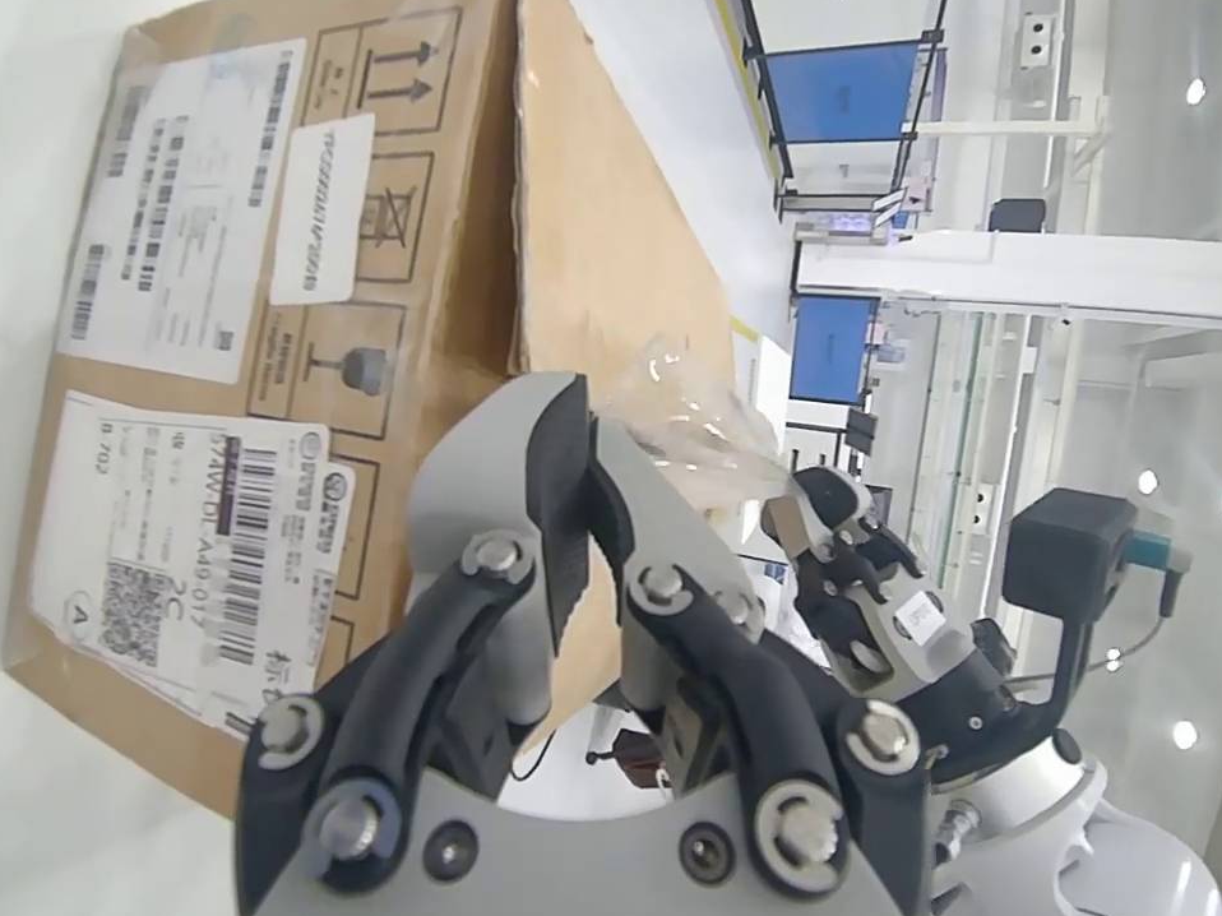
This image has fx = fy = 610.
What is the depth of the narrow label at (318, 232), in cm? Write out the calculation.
True span ≈ 5.0 cm
Opposite edges: (308, 304), (334, 121)
Span in pixels = √((334 − 308)² + (304 − 121)²) = 185 px
Distance from the camera = focal length × true span ÷ span in pixels = 610 × 5.0 ÷ 185 = 16.5 cm
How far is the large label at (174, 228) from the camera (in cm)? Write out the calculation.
True span ≈ 10.2 cm
Opposite edges: (146, 370), (210, 54)
Span in pixels = √((210 − 146)² + (370 − 54)²) = 322 px
Distance from the camera = focal length × true span ÷ span in pixels = 610 × 10.2 ÷ 322 = 19.3 cm
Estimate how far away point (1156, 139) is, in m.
4.612
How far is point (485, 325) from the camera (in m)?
0.157
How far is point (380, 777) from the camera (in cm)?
6.3
